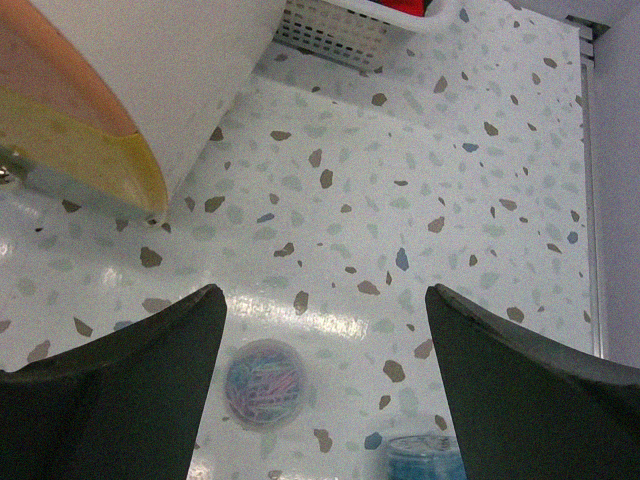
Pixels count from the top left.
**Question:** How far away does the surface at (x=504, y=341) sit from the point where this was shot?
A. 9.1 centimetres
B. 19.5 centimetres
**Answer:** A

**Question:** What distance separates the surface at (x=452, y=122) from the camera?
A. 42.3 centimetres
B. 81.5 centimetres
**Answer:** A

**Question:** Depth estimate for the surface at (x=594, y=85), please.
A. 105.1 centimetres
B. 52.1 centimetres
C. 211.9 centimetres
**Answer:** B

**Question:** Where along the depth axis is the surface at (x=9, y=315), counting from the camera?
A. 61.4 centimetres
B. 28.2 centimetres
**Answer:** B

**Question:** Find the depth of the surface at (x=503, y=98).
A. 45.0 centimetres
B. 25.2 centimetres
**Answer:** A

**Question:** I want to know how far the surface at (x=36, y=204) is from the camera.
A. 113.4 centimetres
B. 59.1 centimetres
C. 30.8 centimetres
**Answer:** C

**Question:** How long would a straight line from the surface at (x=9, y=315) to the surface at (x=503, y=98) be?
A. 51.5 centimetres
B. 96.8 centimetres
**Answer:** A

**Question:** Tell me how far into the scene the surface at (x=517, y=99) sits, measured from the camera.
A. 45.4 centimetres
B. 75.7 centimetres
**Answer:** A

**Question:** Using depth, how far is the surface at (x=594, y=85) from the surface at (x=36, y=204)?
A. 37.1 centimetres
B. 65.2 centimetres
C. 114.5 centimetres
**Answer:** B

